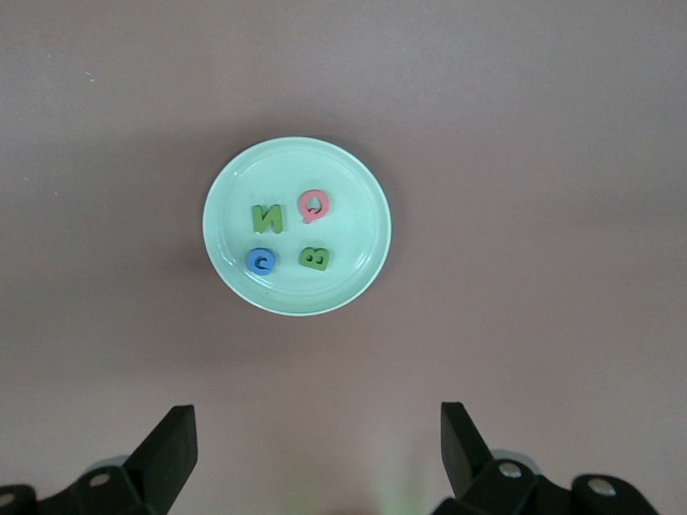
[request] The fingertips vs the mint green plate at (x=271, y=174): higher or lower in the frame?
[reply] Lower
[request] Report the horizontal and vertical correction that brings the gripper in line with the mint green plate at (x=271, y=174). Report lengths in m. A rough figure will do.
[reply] Left 0.07 meters and up 0.12 meters
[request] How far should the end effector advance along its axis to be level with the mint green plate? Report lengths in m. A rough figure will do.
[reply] 0.29 meters
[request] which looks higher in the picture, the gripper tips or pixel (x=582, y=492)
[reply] The gripper tips
